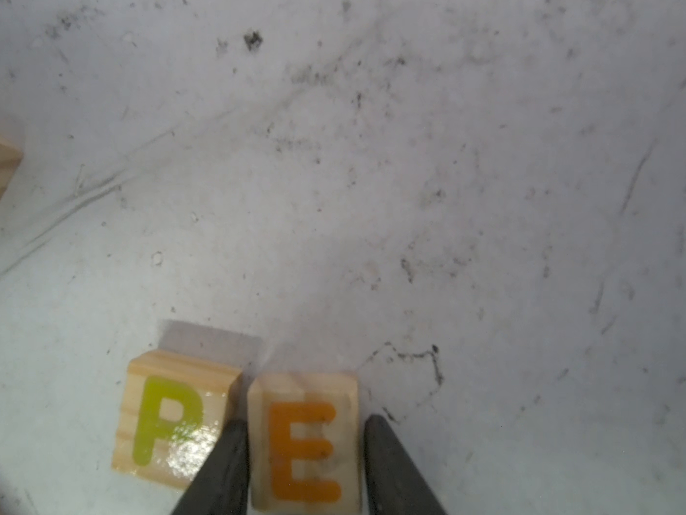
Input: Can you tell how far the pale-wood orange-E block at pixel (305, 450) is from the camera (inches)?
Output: Maybe 3.4 in.
